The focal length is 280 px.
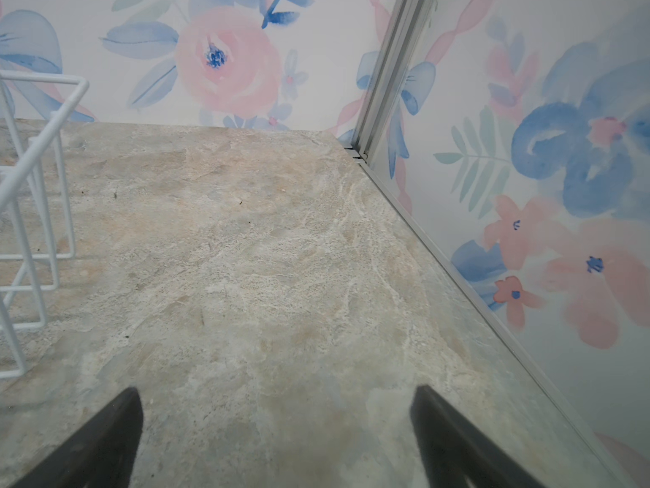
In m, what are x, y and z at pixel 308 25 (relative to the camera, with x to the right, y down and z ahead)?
(-0.025, -0.277, 0.384)

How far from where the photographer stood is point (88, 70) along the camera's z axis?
1.007ft

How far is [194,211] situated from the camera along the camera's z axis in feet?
0.88

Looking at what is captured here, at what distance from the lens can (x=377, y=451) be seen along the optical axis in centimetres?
17.3

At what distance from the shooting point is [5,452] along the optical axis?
4.49 inches

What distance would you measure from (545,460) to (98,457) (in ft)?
0.82

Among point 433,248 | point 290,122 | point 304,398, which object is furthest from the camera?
point 290,122

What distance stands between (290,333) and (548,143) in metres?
0.29

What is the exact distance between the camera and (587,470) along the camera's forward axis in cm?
20.8

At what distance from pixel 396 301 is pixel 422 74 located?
0.32 meters

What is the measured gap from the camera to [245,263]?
0.24m

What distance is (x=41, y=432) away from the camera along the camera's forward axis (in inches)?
4.87

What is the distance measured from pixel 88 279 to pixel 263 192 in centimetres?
18.6

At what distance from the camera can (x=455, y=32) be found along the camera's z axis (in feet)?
1.23

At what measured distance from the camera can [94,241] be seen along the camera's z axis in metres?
0.21

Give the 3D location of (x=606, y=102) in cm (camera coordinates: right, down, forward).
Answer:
(21.6, -10.5, 26.4)

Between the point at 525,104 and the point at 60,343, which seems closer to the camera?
the point at 60,343

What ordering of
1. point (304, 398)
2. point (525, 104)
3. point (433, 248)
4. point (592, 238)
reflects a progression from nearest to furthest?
point (304, 398) < point (592, 238) < point (525, 104) < point (433, 248)

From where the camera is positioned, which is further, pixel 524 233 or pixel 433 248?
pixel 433 248

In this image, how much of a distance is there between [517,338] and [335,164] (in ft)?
0.92

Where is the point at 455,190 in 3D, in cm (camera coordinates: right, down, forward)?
(15.8, -6.3, 38.7)

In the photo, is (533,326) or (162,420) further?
(533,326)

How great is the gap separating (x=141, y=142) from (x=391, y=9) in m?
0.38
